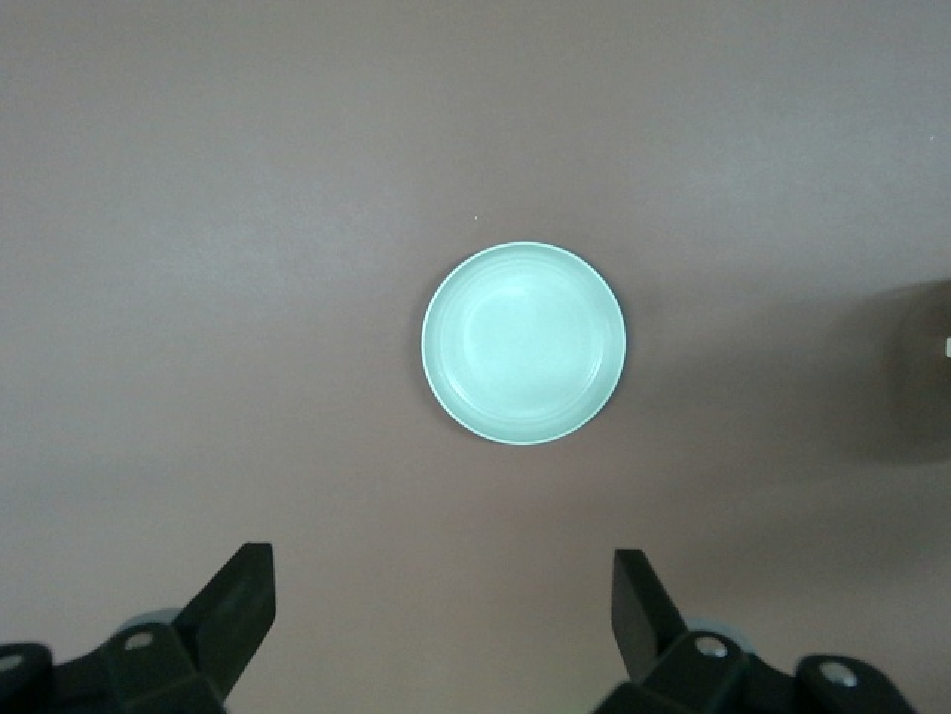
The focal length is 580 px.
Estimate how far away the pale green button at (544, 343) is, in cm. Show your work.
True span ~ 18.4 cm
Edges: (422, 343), (624, 343)
Span in the image = 624 - 422 = 202 px
Distance = focal length * true span / span in the image = 580 * 18.4 / 202 = 52.8 cm
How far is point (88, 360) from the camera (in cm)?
55.6
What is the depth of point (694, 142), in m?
0.507
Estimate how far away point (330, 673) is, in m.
0.597
